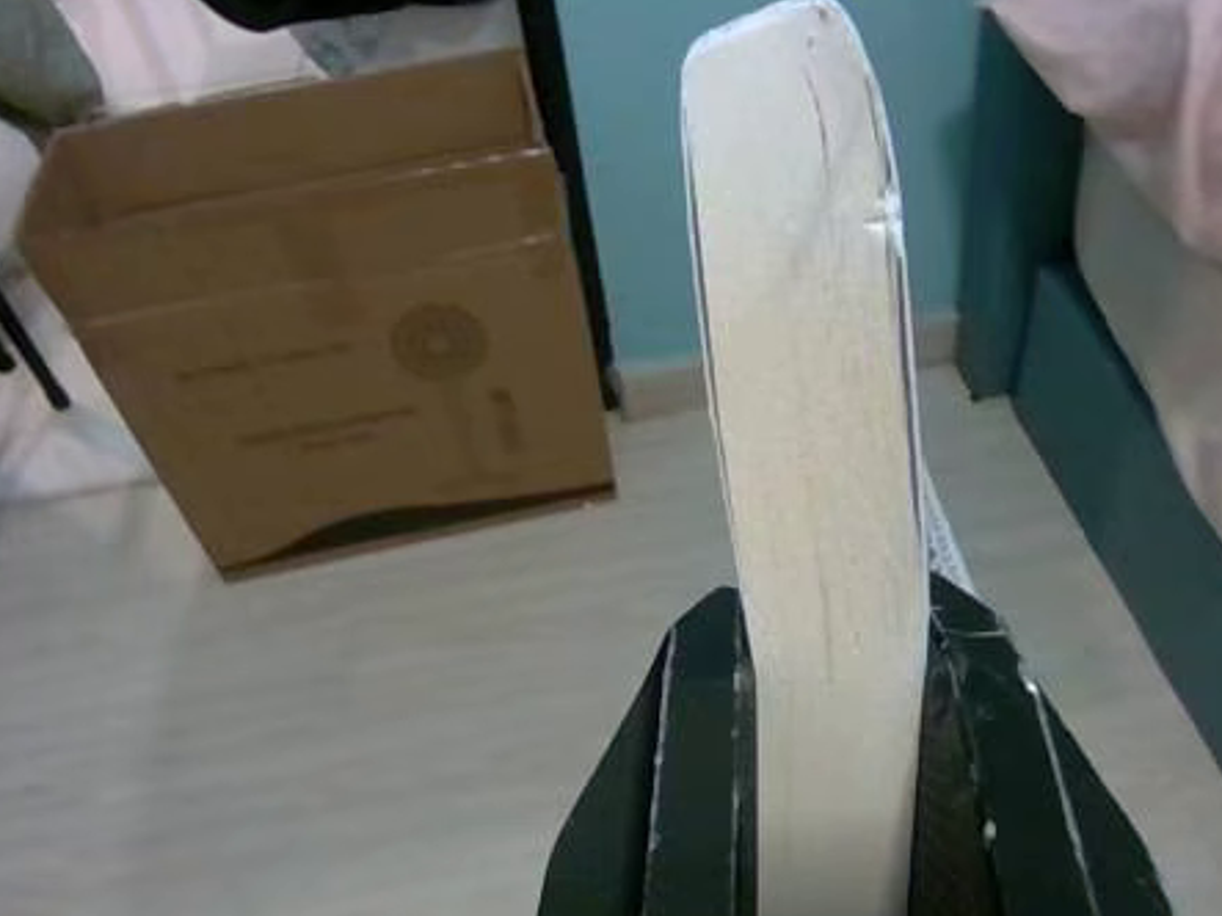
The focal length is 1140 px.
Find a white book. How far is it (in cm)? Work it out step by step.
Pixel: (806, 442)
Edges: (741, 587), (925, 571)
Apparent span = √((925 − 741)² + (587 − 571)²) = 185 px
Actual span ≈ 1.3 cm
Distance from the camera = focal length × actual span ÷ apparent span = 1140 × 1.3 ÷ 185 = 8.0 cm
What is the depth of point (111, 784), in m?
0.940
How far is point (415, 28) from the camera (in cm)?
117.6
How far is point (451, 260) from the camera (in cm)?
90.8
